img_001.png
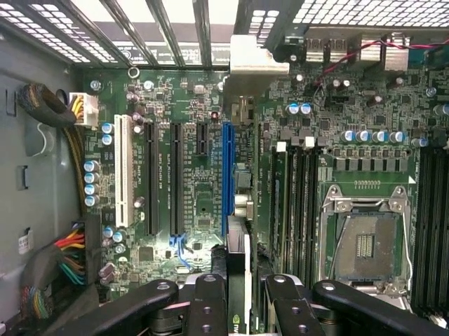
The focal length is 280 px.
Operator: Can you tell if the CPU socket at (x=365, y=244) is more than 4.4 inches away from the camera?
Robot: yes
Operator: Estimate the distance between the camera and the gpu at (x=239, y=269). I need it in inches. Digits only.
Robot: 5.1
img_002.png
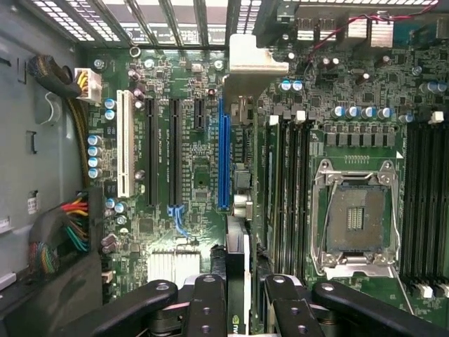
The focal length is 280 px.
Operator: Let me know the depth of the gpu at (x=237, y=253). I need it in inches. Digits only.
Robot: 5.1
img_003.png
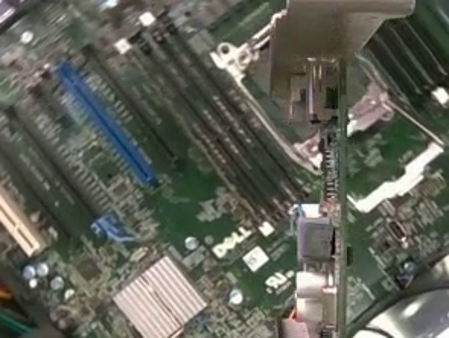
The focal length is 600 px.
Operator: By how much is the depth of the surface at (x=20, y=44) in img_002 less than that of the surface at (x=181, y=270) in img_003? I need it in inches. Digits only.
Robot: 8.4
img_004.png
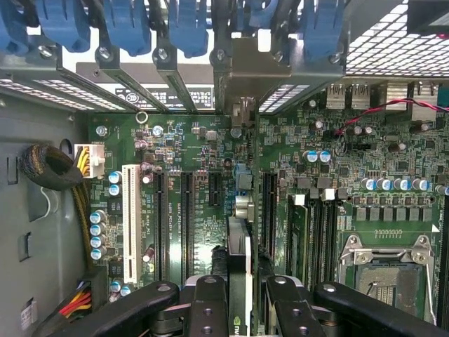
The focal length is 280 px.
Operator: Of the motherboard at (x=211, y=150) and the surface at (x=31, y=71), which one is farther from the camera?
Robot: motherboard at (x=211, y=150)
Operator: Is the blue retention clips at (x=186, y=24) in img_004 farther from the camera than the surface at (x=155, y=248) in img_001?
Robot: no
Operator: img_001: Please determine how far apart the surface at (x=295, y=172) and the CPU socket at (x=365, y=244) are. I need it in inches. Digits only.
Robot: 3.4
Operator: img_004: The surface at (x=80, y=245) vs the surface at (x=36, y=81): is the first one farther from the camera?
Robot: yes
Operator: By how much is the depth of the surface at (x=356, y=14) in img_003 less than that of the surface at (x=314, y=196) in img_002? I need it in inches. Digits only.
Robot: 4.7
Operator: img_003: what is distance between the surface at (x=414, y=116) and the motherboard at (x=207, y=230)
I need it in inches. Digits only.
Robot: 5.9
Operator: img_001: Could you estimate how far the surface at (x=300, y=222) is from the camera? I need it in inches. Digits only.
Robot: 8.9
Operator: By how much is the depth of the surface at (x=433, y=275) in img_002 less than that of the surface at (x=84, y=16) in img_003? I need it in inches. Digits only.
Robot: 6.0
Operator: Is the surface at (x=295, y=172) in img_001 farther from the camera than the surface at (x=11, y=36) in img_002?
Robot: yes
